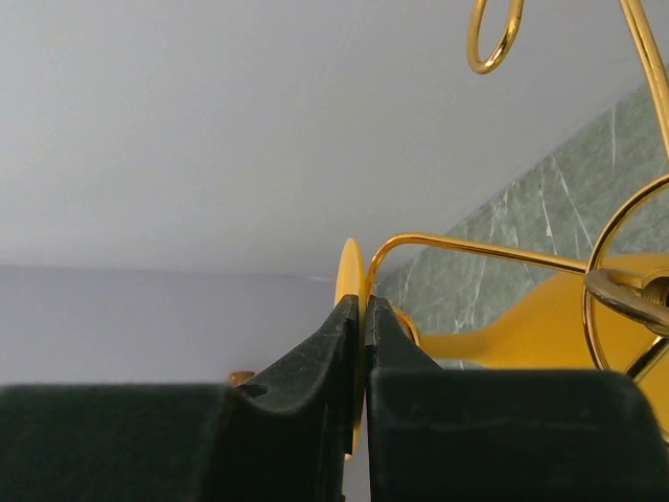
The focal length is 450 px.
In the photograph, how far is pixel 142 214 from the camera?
68.0cm

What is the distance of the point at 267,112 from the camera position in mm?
471

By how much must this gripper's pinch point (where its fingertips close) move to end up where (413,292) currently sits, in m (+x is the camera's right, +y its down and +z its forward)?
(0.138, 0.059, 0.686)

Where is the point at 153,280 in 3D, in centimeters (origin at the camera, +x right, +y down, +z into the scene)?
(-33.3, 5.5, 88.2)

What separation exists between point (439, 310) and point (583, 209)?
1.052ft

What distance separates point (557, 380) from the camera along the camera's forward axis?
33 millimetres

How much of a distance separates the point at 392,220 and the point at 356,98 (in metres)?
0.289

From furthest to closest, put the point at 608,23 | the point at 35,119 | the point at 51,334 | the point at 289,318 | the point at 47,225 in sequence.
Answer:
the point at 289,318 > the point at 51,334 > the point at 47,225 > the point at 35,119 > the point at 608,23

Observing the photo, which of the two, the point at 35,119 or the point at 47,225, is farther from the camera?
the point at 47,225

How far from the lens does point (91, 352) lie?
80.8cm

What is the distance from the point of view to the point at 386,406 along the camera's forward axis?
3.2 cm

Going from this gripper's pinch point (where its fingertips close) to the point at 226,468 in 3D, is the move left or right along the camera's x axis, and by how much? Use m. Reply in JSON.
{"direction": "left", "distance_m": 0.019}

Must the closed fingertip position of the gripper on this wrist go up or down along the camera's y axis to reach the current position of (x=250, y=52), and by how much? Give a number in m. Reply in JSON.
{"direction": "up", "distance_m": 0.188}

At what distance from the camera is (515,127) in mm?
493

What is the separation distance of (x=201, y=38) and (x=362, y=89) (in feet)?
0.486

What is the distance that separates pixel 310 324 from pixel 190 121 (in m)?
0.552

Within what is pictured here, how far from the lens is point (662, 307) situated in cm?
7.0

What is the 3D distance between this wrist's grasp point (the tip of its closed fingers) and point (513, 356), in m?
0.058

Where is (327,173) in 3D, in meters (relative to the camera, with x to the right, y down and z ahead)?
(-0.007, -0.099, 0.583)

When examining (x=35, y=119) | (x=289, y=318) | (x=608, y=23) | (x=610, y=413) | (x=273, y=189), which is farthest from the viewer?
(x=289, y=318)

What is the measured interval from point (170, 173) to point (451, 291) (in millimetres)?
442

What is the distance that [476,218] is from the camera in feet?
2.186

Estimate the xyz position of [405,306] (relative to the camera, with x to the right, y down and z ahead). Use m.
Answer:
(0.137, 0.107, 0.861)

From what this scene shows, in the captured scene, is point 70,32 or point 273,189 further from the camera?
point 273,189

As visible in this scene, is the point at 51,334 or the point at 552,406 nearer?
the point at 552,406

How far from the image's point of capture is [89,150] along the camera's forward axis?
1.735 ft

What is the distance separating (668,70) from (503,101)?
15.4 cm
